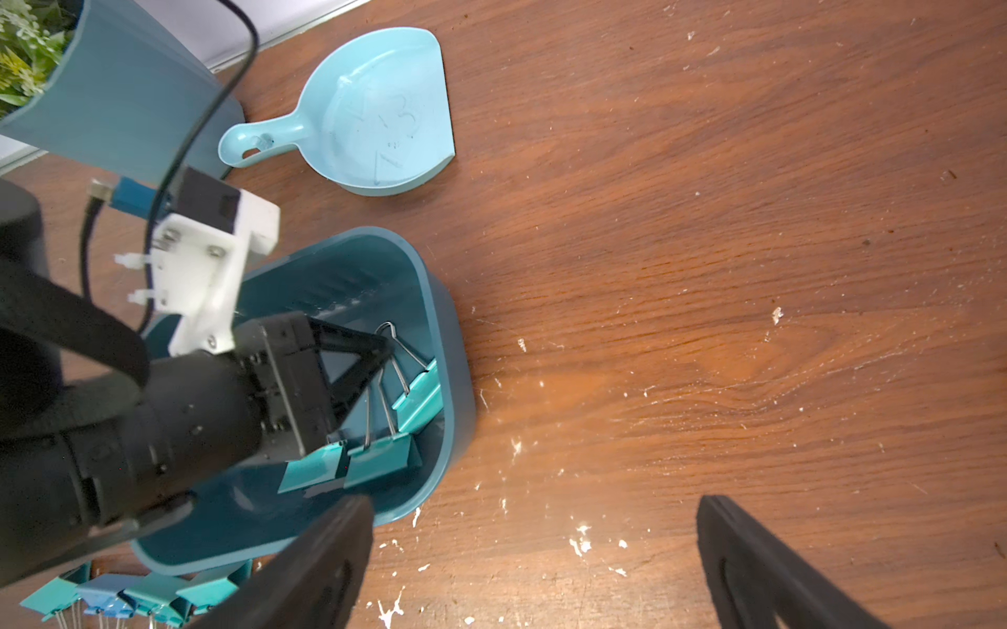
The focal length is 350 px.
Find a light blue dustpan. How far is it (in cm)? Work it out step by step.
Pixel: (368, 123)
Endpoints: (223, 135), (448, 103)
Span in the image = sqrt((448 - 223)^2 + (135 - 103)^2) = 227 px
True span: about 20.0 cm
Distance from the camera = focal length * true span / span in the image = 350 * 20.0 / 227 = 30.8 cm
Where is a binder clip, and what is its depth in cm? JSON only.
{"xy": [215, 584], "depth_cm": 27.5}
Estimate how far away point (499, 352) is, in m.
0.266
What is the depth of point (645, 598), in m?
0.217
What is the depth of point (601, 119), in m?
0.281
